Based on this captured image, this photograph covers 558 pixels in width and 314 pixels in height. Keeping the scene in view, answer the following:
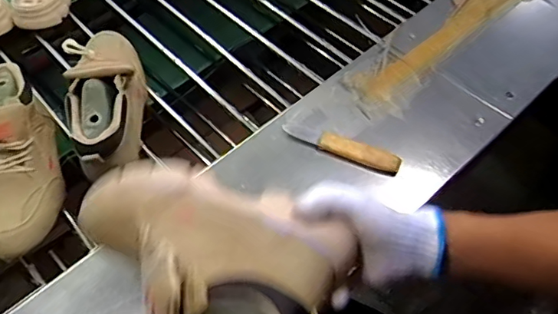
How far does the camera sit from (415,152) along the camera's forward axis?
70.1 cm

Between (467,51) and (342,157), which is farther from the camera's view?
(467,51)

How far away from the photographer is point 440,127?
0.730m

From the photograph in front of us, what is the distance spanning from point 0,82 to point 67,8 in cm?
26.7

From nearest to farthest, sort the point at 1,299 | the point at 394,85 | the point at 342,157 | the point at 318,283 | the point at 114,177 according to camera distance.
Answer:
1. the point at 318,283
2. the point at 114,177
3. the point at 342,157
4. the point at 394,85
5. the point at 1,299

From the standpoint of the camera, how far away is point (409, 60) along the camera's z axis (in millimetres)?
800

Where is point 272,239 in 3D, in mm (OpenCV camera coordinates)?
(-6, 72, 460)

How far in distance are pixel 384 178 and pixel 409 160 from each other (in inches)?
1.60

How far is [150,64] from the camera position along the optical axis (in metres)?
1.259

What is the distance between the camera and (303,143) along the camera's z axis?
710 mm

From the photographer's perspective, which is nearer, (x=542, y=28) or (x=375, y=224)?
(x=375, y=224)

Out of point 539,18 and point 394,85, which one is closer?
point 394,85

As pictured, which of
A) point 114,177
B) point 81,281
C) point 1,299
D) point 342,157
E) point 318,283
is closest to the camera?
point 318,283

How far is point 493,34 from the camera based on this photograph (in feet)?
2.744

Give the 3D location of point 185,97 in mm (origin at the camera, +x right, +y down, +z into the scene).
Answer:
(-215, -137, 1196)

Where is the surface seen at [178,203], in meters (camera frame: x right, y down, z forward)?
(-0.094, 0.044, 0.486)

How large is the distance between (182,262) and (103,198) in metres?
0.140

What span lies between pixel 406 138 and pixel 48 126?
50.6cm

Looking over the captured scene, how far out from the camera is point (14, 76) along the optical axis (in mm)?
722

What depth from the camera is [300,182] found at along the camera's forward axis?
0.697 metres

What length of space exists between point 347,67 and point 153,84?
0.629 metres

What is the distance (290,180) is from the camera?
2.296 feet

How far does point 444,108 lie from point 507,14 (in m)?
0.243
